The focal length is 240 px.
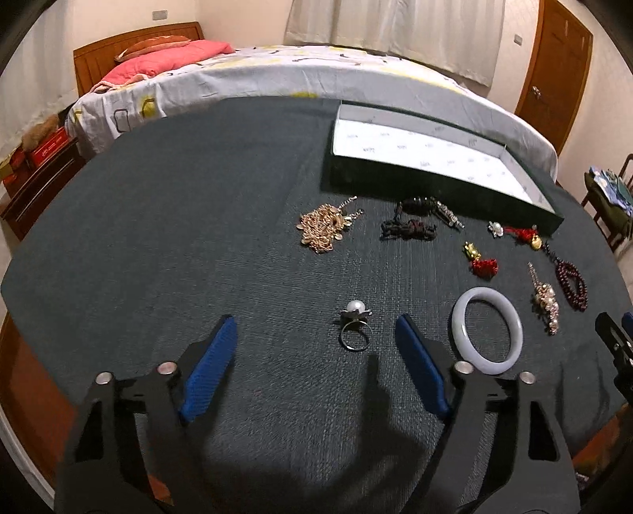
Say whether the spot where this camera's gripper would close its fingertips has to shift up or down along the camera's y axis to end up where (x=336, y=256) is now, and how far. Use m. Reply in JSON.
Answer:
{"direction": "up", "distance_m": 0.034}

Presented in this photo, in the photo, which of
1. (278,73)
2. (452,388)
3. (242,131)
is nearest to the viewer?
(452,388)

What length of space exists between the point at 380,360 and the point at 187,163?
0.293 m

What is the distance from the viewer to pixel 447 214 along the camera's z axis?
21.0cm

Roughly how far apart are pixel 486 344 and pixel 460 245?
9.4 centimetres

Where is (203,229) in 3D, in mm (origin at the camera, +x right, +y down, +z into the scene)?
(-95, -21, 189)

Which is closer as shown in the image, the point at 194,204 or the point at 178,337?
the point at 178,337

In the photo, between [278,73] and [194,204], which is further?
[278,73]

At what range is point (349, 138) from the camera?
30.9 centimetres

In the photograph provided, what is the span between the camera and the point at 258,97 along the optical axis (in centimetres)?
50.4

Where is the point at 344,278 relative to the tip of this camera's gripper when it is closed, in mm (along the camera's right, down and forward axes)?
(19, -19, 37)

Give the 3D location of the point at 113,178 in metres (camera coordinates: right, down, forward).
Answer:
(-0.290, -0.110, 0.245)

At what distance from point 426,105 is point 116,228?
2.233 feet

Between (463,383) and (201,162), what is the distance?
0.315m

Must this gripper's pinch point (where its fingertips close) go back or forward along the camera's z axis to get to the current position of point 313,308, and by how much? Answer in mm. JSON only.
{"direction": "forward", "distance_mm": 21}

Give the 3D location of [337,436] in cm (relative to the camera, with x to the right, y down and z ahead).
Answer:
(1.1, 9.6, 10.2)

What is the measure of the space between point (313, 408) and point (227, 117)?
0.435m

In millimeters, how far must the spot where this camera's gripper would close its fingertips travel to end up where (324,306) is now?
23

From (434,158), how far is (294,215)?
0.757 feet

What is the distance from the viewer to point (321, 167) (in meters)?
0.255

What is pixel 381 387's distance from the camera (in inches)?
4.76

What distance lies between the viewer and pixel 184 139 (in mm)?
304

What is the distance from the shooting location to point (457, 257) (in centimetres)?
18.6

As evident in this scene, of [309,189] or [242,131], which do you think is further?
[242,131]

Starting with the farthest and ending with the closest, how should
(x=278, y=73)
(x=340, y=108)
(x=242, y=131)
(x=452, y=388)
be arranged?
(x=278, y=73) → (x=340, y=108) → (x=242, y=131) → (x=452, y=388)

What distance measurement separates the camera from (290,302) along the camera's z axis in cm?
15.3

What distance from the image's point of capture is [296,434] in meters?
0.102
